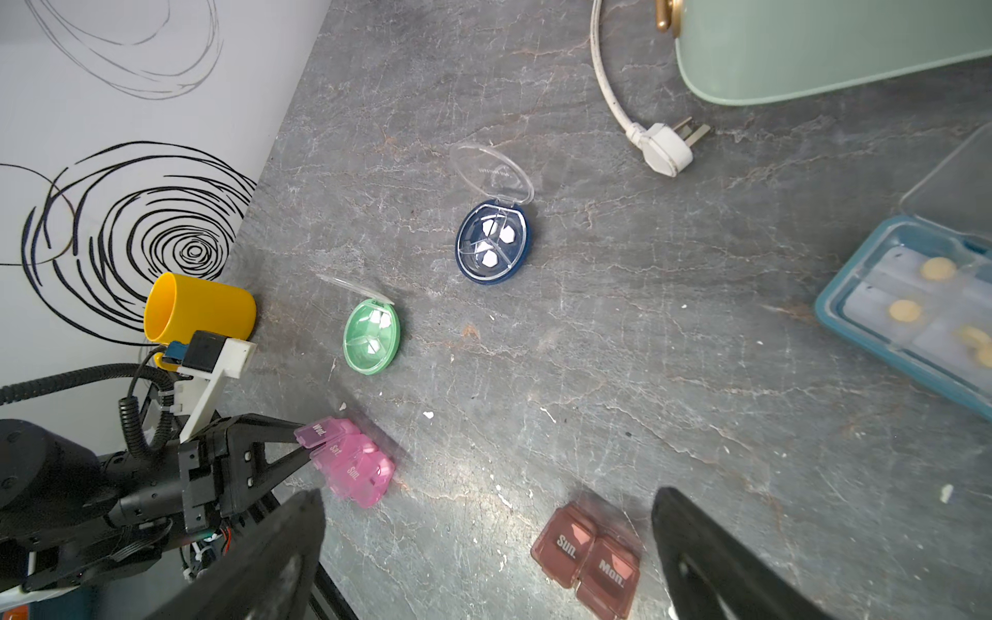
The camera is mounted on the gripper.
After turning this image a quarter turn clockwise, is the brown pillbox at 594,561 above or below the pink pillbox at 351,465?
below
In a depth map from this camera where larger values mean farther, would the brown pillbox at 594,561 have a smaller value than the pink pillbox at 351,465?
yes
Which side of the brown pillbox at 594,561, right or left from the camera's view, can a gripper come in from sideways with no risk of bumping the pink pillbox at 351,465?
right
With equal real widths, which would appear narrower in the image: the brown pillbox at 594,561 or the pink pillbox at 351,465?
the pink pillbox
